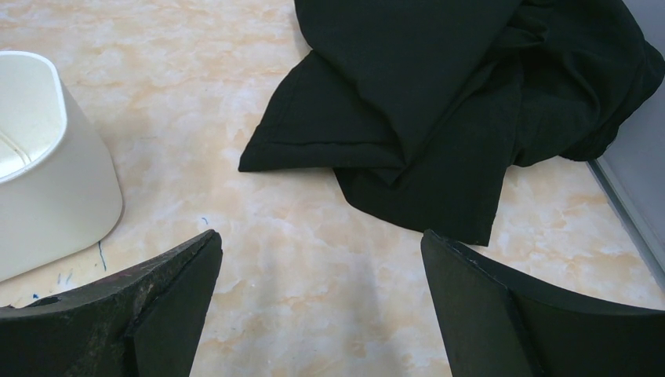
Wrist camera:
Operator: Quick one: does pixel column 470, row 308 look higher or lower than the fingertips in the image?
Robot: lower
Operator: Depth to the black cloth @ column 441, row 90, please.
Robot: 0.211 meters
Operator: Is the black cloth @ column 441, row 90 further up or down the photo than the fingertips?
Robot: up
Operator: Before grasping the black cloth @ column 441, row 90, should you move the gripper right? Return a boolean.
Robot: true
